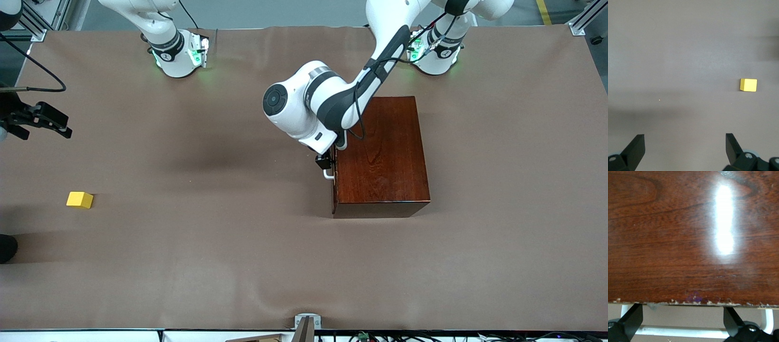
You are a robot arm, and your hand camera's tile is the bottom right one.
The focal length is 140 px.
The depth of the white handle at [683, 331] is 6.0 inches.
The depth of point [620, 271] is 4.4 inches.
The depth of point [720, 311] is 11.6 inches.
